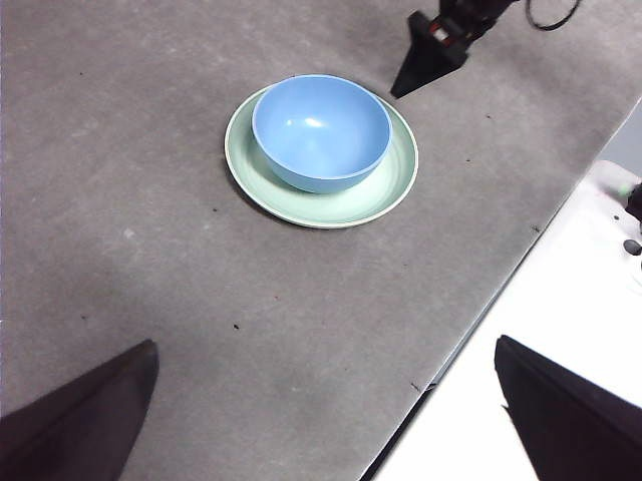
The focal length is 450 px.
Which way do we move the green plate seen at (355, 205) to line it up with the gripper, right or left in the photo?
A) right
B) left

B)

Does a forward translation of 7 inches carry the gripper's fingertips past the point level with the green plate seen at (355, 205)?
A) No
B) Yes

A)

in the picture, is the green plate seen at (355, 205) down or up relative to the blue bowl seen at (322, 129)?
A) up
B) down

B)

